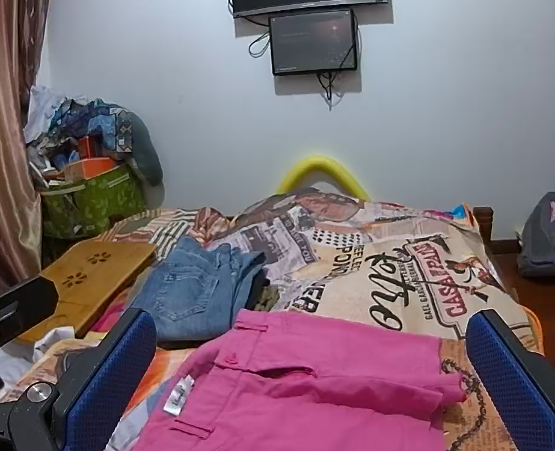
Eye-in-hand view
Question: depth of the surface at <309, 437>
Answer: 32.8 cm.

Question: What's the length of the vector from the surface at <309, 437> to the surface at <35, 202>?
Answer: 190.8 cm.

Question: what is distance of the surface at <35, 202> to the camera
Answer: 167.1 cm.

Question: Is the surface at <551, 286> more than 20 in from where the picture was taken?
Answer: Yes.

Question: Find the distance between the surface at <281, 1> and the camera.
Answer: 146.8 cm.

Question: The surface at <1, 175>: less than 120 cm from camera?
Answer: No.

